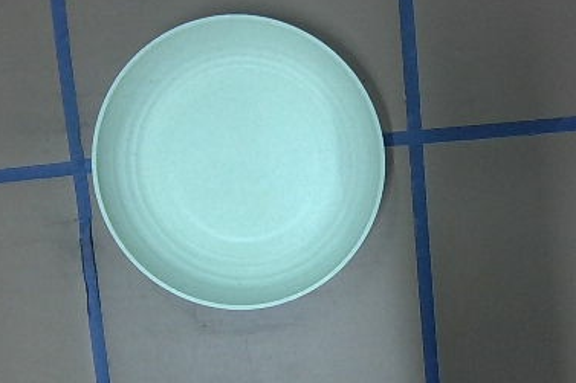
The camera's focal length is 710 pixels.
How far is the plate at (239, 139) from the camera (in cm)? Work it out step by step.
Actual size ≈ 20.0 cm
Edge pixels: (134, 57), (342, 266)
Size in pixels = √((342 - 134)² + (266 - 57)²) = 295 px
Depth = focal length × actual size / size in pixels = 710 × 20.0 / 295 = 48.1 cm
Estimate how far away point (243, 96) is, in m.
0.497
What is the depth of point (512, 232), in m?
0.502
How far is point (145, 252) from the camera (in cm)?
49.8
